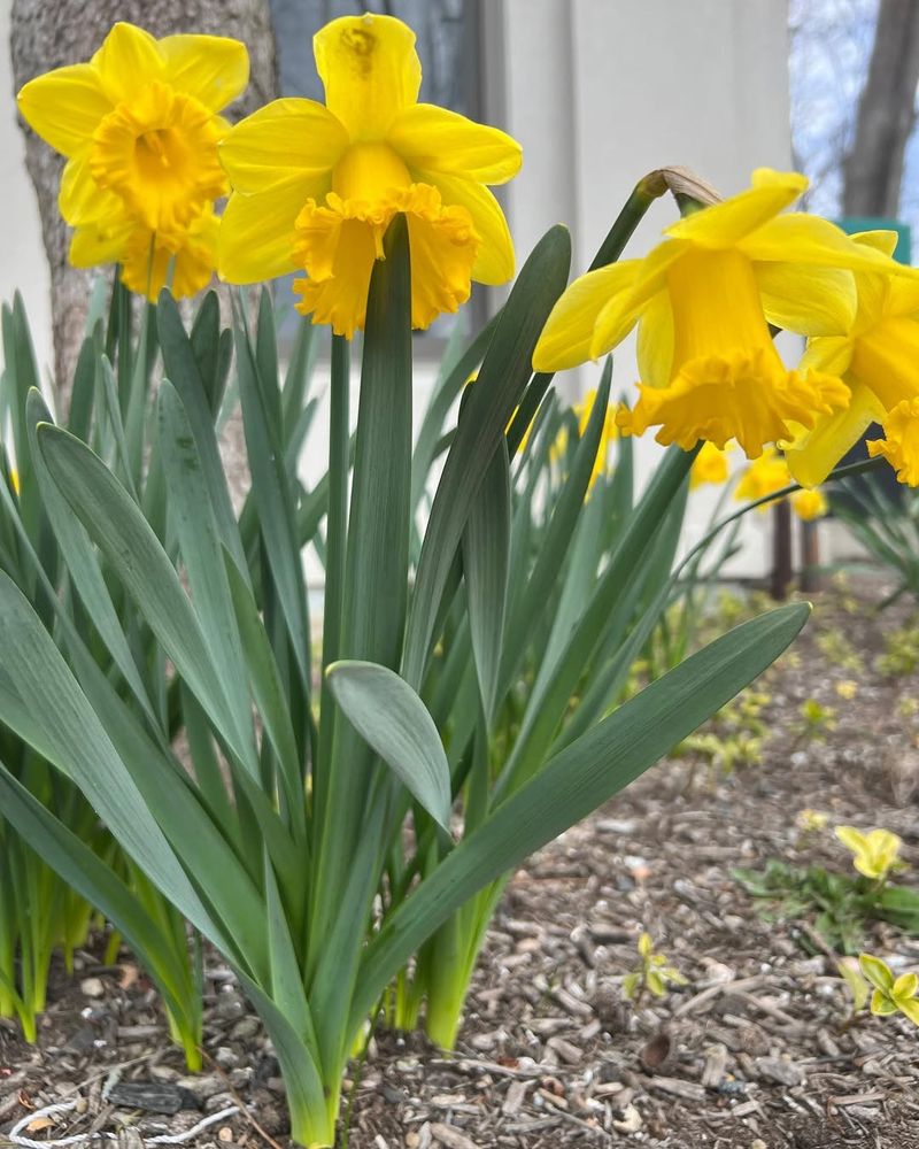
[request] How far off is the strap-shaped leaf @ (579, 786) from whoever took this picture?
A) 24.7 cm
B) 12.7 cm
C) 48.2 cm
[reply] C)
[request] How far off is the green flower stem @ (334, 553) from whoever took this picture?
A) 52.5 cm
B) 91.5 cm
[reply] A)
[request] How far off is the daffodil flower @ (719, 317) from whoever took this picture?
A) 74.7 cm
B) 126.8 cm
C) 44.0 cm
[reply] C)
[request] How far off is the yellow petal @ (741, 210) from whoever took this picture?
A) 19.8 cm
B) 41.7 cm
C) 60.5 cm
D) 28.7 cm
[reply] B)
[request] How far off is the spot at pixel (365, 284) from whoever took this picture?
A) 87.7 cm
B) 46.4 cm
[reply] B)
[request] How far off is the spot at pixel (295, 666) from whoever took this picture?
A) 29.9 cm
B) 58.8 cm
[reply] B)
